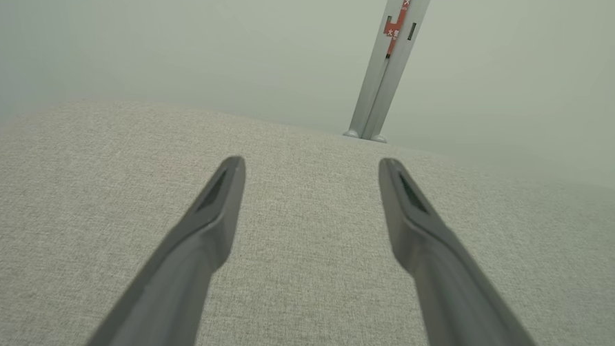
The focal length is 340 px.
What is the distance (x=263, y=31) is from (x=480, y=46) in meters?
0.455

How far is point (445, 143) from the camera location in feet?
2.679

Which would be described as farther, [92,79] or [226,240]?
[92,79]

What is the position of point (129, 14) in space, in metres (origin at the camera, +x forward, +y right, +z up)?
(0.642, -0.355, 0.317)

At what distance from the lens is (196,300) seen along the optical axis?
0.072 m

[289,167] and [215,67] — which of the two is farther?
[215,67]

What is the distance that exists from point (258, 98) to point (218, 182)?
0.680 meters

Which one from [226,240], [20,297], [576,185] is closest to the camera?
[226,240]

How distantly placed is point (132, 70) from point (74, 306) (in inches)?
24.99

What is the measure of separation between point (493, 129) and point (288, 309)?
757mm

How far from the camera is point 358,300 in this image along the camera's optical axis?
0.794 ft

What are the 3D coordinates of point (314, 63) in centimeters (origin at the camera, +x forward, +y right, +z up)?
(70.3, 1.8, 23.6)

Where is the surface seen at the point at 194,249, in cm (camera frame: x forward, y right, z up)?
(7.2, -2.4, -1.6)

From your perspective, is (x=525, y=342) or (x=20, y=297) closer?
(x=525, y=342)

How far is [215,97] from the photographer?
74.1 cm

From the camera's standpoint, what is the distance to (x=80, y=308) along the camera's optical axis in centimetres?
20.0

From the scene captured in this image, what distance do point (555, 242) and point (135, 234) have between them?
0.393 metres

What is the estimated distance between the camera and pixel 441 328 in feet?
0.213

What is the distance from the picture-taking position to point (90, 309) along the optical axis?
0.657ft

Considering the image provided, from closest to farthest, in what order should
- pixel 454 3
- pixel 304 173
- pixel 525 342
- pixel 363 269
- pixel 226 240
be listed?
pixel 525 342 → pixel 226 240 → pixel 363 269 → pixel 304 173 → pixel 454 3

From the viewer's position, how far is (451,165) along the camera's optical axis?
0.461 metres

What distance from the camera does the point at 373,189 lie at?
35.6cm

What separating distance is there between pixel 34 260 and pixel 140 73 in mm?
590
